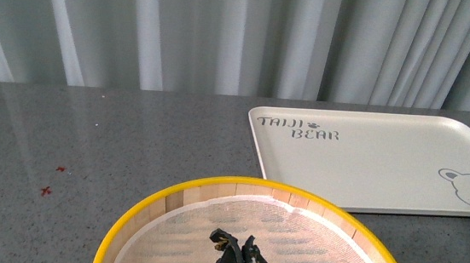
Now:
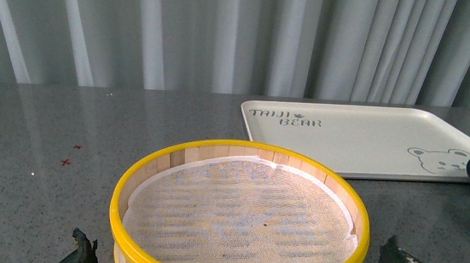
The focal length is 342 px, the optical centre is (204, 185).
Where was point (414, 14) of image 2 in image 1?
[449, 8]
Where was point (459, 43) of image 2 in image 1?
out of view
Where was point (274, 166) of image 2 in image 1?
[290, 209]
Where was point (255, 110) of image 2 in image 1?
[264, 118]
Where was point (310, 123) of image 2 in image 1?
[327, 136]
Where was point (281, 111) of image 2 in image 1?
[294, 120]
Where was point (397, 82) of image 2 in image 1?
[422, 85]
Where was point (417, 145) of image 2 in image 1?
[449, 165]
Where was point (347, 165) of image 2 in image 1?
[371, 193]
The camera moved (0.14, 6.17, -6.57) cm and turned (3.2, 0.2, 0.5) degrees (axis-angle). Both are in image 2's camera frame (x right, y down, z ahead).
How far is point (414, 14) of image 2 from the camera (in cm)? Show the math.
In image 1: (449, 8)
Lens distortion: small
With the camera's turn undone = (449, 8) rotated by (-3.2, -0.2, -0.5) degrees = (439, 30)
Shift in x = 439 − 414 = 25 px
Pixels from centre = 439 − 204 = 235 px
Depth = (focal length × move right − pixels from centre × move ahead) ÷ shift = (342 × 0.14 − 235 × (-6.57)) ÷ 25 = (47.88 − (-1543.95)) ÷ 25 = 1591.83 ÷ 25 = 63.7 cm
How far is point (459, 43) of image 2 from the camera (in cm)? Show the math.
In image 1: out of view, so can't triangulate
Depth by eye ≈ 68.7 cm
